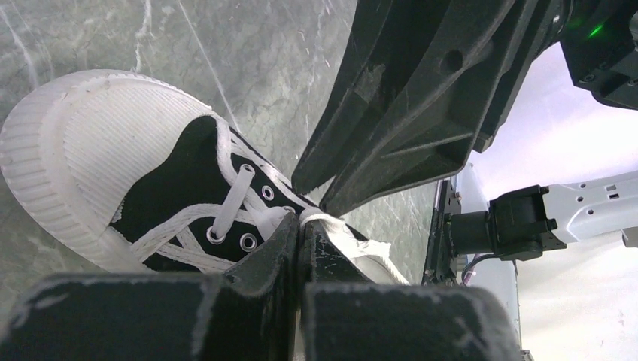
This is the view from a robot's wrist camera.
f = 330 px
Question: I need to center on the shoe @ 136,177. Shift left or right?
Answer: left

